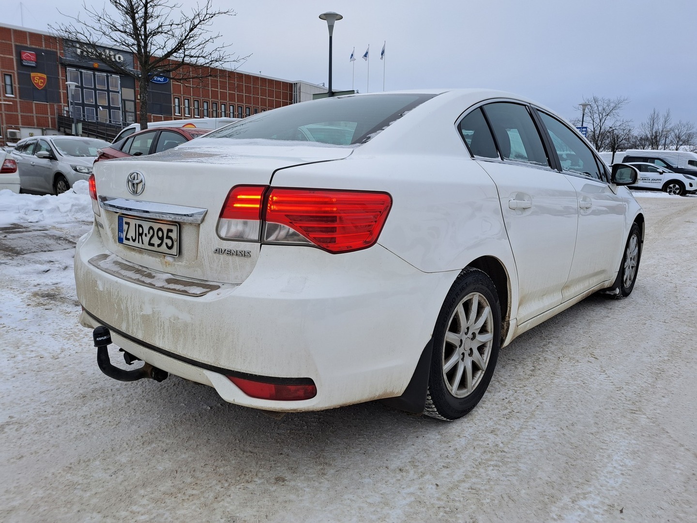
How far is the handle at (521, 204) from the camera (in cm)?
205.5
